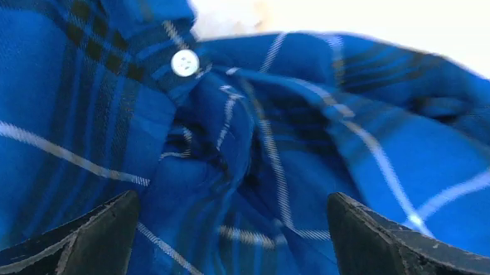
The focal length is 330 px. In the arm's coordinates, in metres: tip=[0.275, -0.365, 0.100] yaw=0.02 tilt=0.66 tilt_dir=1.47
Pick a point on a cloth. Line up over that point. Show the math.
Cloth: pixel (233, 152)
Spot straight below the gripper: (232, 198)
Gap right in the picture ≈ 0.000 m
Gap up in the picture ≈ 0.023 m
Picture right, in the arm's axes = (cos(yaw), sin(yaw)) = (cos(0.02), sin(0.02)) = (1.000, 0.020)
Picture up, in the arm's axes = (-sin(yaw), cos(yaw)) = (-0.020, 1.000)
Move = gap right × picture right + gap up × picture up = 0.000 × (1.000, 0.020) + 0.023 × (-0.020, 1.000) = (0.000, 0.023) m
New position = tip + move = (0.275, -0.365) + (0.000, 0.023) = (0.275, -0.342) m
Length of the move = √(0.000² + 0.023²) = 0.023 m
Lined up before moving (within 0.02 m)? 0.023 ≥ 0.02, so no
